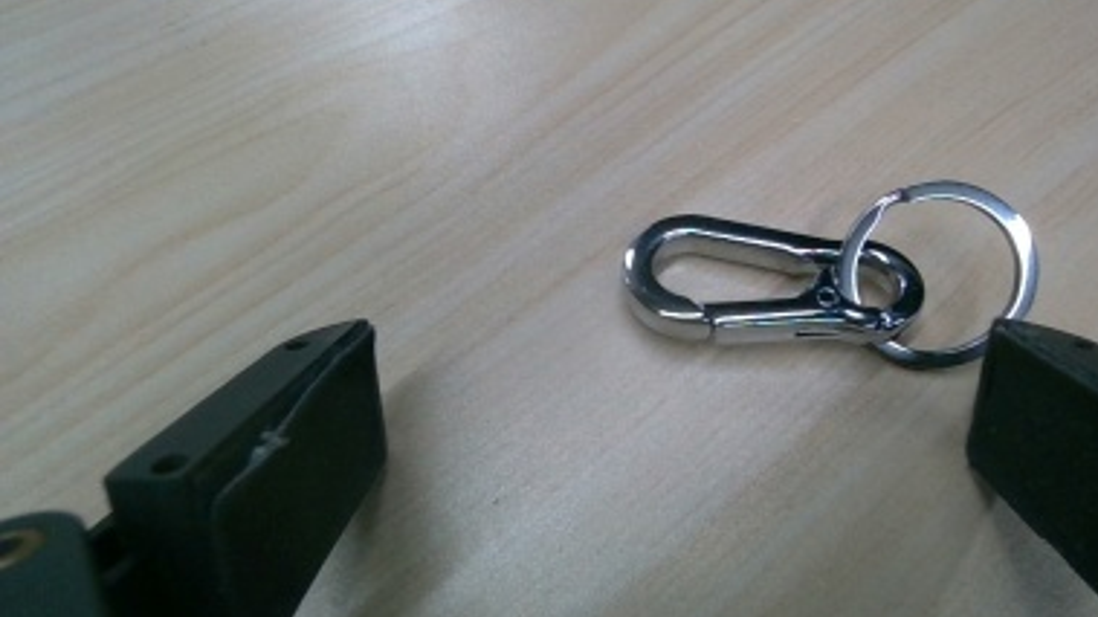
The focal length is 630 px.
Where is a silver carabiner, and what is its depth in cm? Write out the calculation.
Position in the image: (815, 314)
Edges: (623, 271), (924, 294)
Apparent size = sqrt((924 - 623)**2 + (294 - 271)**2) = 302 px
Real size ~ 5.1 cm
Depth = focal length * real size / apparent size = 630 * 5.1 / 302 = 10.6 cm
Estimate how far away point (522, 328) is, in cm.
10.8
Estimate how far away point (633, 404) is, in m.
0.102
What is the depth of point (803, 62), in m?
0.137
